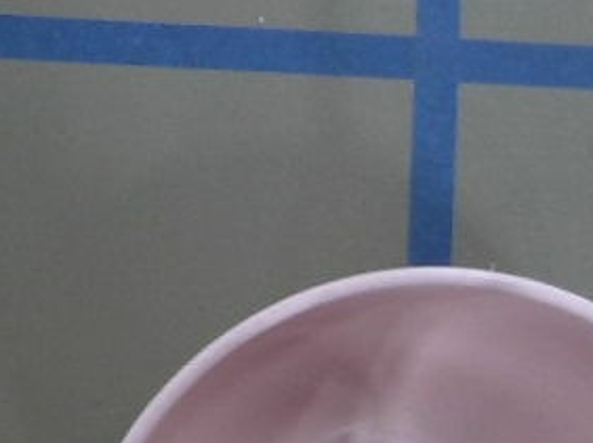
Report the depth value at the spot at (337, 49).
22.0 cm
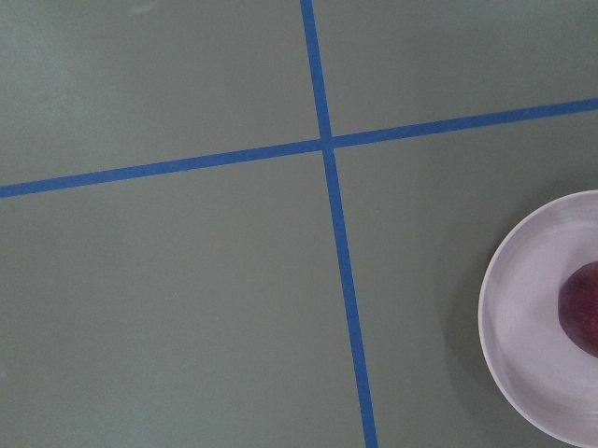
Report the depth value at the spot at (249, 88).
37.0 cm
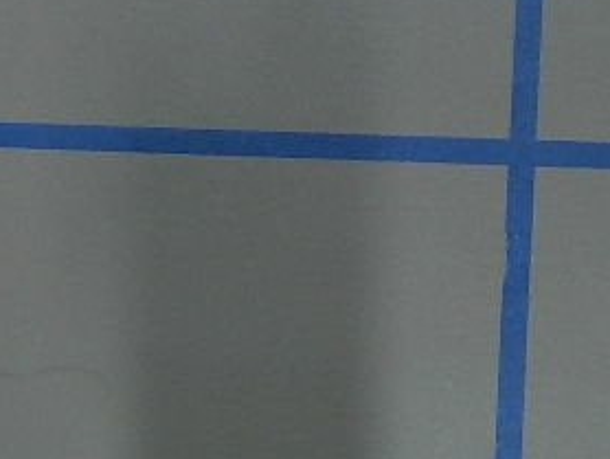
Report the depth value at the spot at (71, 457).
40.5 cm
